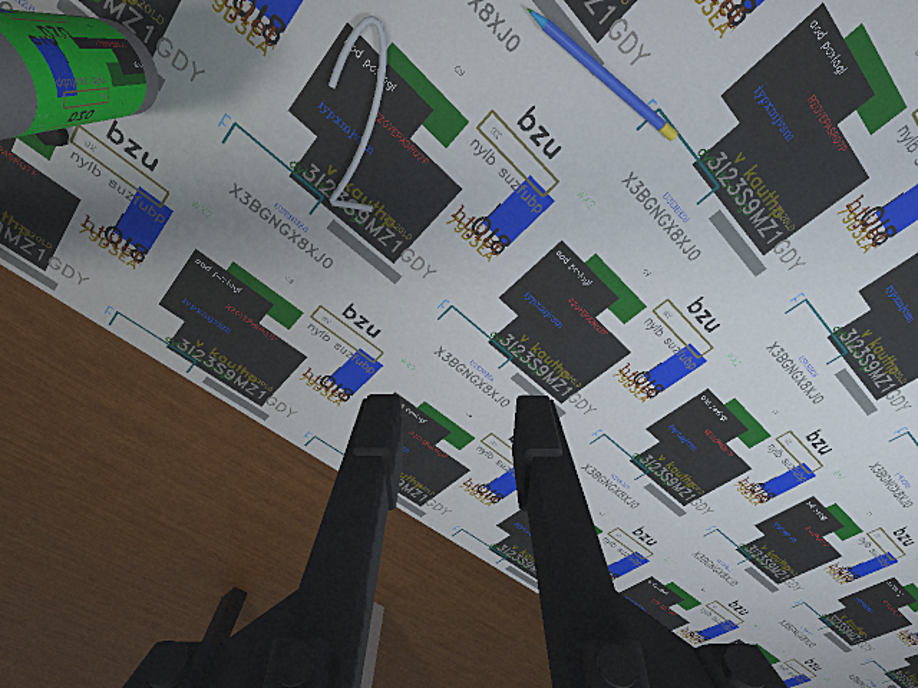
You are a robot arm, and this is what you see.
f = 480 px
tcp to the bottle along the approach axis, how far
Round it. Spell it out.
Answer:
Twenty-one centimetres
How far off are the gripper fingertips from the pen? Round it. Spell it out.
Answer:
Thirty centimetres
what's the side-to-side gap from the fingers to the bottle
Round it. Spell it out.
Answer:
Twenty-one centimetres left
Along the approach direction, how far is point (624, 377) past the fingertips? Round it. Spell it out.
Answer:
Twenty-eight centimetres
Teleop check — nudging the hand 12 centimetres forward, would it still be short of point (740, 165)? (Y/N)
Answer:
Y
